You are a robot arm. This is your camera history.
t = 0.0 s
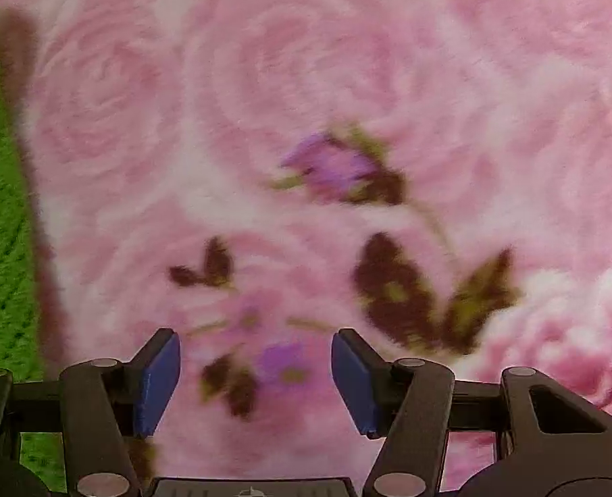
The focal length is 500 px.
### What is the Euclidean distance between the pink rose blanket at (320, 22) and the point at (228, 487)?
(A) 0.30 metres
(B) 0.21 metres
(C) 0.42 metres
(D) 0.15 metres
(B) 0.21 metres

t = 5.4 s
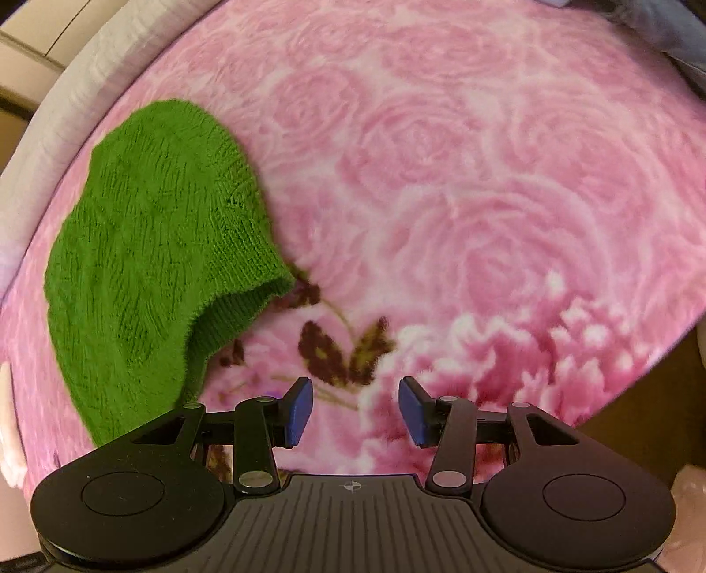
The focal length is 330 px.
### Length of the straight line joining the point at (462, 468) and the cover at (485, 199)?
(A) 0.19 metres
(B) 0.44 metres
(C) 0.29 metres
(A) 0.19 metres

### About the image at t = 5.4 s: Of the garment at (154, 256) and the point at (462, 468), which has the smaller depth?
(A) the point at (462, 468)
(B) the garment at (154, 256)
(A) the point at (462, 468)

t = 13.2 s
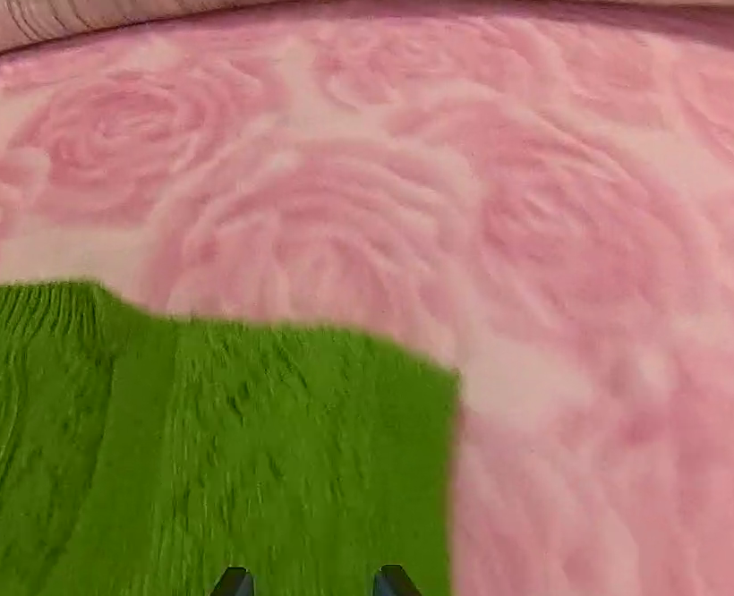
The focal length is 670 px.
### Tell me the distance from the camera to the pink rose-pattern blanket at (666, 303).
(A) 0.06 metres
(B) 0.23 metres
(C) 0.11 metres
(B) 0.23 metres

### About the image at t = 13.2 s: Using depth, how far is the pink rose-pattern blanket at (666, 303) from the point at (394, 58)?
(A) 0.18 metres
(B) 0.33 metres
(A) 0.18 metres

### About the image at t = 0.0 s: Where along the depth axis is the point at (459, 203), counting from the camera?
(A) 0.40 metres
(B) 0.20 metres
(B) 0.20 metres

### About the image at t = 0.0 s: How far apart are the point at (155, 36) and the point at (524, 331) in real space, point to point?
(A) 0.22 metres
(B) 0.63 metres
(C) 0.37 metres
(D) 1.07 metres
(A) 0.22 metres

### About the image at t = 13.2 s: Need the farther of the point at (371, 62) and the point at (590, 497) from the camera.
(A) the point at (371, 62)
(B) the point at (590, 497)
(A) the point at (371, 62)

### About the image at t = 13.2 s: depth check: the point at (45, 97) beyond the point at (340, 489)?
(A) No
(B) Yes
(B) Yes

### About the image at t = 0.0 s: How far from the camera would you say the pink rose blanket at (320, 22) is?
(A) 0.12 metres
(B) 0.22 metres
(B) 0.22 metres

